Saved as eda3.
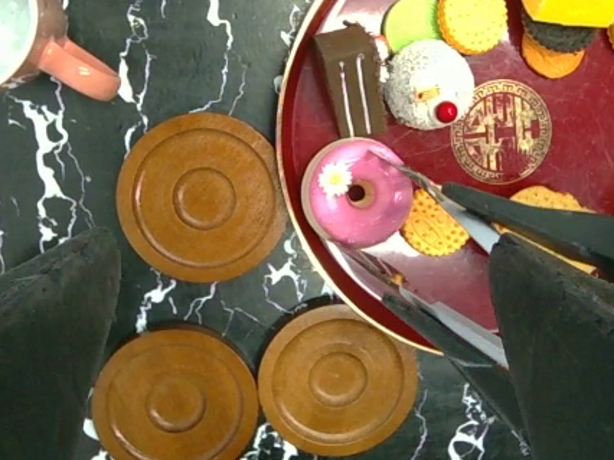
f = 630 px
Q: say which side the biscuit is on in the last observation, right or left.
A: Right
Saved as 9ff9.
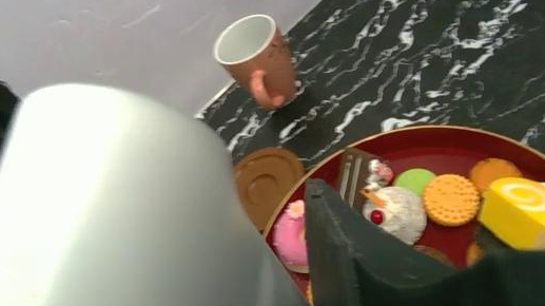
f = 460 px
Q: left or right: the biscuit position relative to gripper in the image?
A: Right
